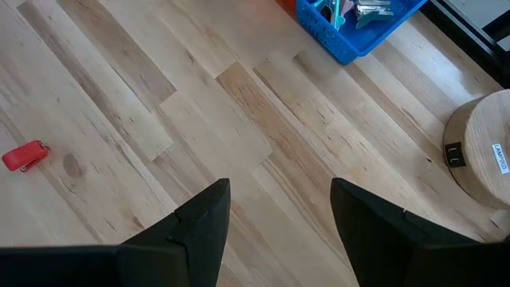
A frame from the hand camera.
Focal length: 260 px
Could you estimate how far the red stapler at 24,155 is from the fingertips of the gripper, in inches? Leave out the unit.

12.7

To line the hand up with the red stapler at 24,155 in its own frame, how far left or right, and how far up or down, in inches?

10.7 left; 2.2 down

